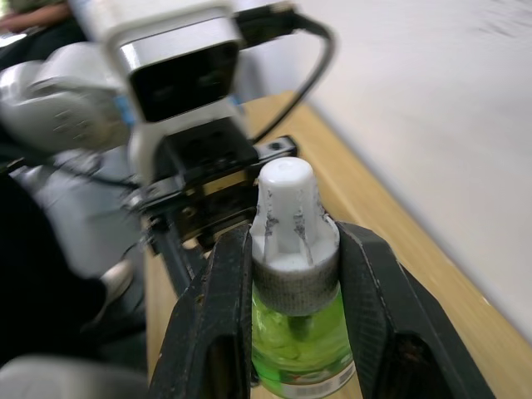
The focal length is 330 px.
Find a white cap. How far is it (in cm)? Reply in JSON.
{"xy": [296, 237], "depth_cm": 8.3}
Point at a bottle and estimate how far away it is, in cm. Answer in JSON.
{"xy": [302, 357], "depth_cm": 9.8}
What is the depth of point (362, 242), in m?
0.079
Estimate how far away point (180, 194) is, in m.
0.136
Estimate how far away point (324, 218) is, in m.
0.091
